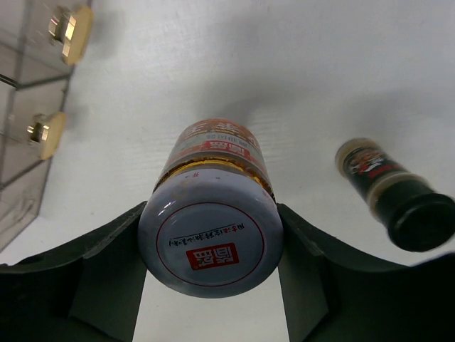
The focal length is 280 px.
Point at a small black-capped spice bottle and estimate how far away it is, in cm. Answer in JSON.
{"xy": [417, 215], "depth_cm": 15.8}
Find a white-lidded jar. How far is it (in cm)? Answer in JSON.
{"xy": [210, 233], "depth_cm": 11.0}
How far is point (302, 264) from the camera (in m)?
0.09
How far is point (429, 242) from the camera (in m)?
0.17
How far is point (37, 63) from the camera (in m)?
0.18
